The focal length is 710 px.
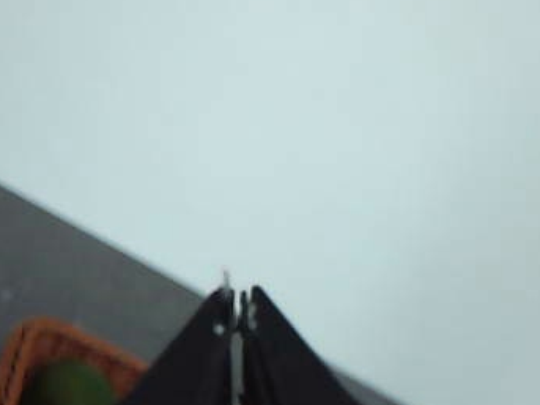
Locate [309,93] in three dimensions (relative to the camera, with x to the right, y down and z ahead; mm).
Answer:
(42, -115, 749)

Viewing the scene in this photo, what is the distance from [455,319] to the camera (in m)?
0.88

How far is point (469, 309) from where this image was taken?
880 mm

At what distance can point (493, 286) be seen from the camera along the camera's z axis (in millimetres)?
874

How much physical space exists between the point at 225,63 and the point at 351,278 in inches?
11.43

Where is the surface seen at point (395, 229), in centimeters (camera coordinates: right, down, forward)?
(14.3, 3.0, 82.4)

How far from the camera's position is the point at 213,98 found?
2.402 feet

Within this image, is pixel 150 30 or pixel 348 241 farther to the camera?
pixel 348 241

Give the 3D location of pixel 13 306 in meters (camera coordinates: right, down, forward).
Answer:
(-0.199, 0.080, 0.559)

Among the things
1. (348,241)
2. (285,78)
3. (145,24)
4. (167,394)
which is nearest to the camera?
(167,394)

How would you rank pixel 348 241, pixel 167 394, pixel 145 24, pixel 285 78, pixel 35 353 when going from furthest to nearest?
pixel 348 241
pixel 285 78
pixel 145 24
pixel 35 353
pixel 167 394

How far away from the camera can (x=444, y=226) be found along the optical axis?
83.3 centimetres

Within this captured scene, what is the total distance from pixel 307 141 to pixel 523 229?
0.934 ft

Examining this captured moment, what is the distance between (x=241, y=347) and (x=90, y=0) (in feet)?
2.07

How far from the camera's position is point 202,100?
0.73m

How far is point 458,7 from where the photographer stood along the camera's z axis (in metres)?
0.74

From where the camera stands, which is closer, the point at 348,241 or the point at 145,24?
the point at 145,24

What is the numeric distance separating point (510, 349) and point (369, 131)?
1.124 feet

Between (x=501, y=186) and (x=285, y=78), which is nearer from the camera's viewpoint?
(x=285, y=78)

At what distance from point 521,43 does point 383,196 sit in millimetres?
221

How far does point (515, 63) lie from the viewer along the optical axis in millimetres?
777

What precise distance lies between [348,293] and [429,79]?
261 mm

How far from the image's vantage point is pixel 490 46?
2.510 feet
